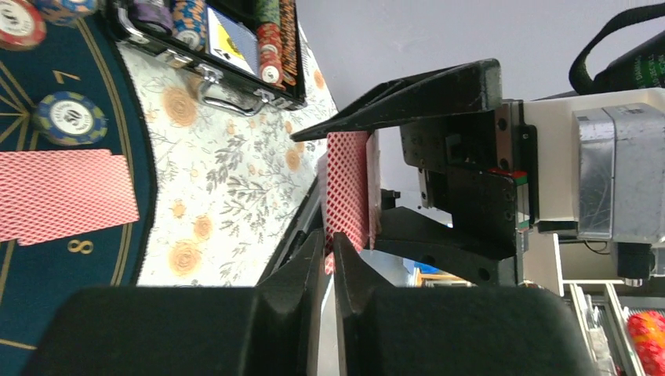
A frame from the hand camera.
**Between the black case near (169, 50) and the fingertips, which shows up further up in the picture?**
In the picture, the black case near (169, 50) appears further up.

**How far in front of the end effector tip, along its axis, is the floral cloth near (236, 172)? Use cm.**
Approximately 22.8 centimetres.

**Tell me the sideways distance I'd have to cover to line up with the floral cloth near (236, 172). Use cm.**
About 12.9 centimetres to the left.

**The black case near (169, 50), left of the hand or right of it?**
For the black case near (169, 50), it's left.

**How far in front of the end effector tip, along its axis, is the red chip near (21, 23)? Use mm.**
About 174 millimetres.

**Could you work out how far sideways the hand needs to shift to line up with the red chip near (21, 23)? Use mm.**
About 230 millimetres to the left, I think.

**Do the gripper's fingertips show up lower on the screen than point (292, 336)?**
No.

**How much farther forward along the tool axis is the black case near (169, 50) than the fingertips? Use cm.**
24.5 centimetres from the fingertips.

